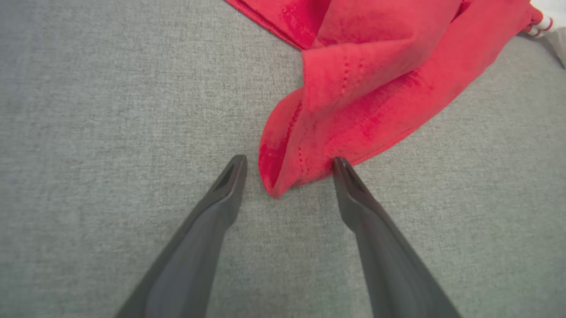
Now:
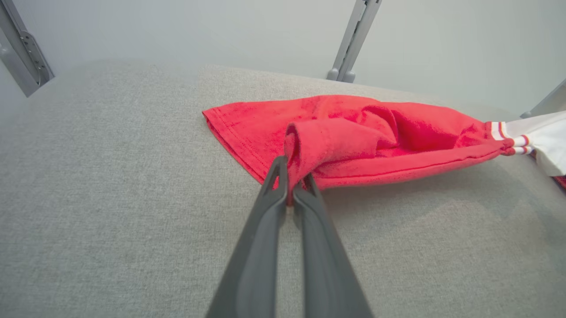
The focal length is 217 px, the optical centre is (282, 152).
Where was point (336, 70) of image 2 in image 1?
out of view
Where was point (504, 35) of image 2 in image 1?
out of view
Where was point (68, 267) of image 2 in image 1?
out of view
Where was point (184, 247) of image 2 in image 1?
[103, 92]
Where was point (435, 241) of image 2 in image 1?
[505, 112]
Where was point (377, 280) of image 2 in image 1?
[422, 155]
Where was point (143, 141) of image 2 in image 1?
out of view
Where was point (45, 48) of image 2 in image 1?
out of view
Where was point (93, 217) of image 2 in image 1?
out of view
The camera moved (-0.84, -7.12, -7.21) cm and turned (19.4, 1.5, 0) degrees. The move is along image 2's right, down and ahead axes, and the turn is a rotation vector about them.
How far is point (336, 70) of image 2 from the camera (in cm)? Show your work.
In image 1: out of view, so can't triangulate
Estimated depth ≈ 79.5 cm
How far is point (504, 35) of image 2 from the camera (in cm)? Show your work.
In image 1: out of view, so can't triangulate
Estimated depth ≈ 74.9 cm
